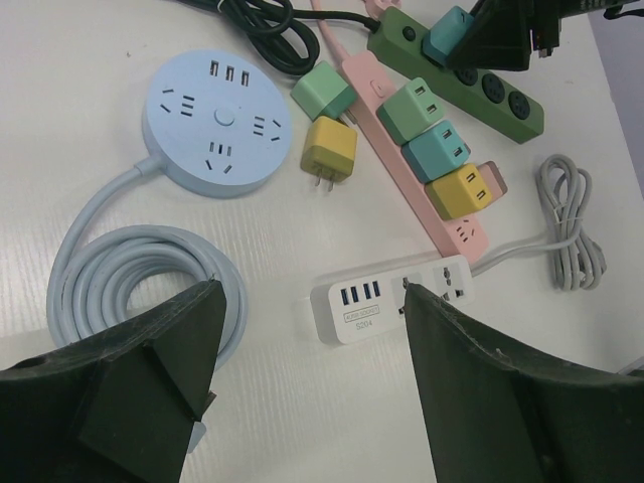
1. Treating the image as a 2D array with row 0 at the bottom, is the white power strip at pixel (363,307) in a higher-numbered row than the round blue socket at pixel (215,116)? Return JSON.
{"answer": "no"}
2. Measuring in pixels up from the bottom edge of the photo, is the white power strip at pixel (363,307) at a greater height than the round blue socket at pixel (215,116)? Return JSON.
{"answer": "no"}
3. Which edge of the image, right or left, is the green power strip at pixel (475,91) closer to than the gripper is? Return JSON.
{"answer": "right"}
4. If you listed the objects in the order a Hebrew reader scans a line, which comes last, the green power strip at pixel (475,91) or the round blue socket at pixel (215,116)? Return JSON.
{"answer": "the round blue socket"}
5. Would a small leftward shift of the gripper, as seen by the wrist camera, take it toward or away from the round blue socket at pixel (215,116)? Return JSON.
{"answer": "toward"}
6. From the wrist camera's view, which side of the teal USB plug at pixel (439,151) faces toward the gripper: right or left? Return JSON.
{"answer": "left"}
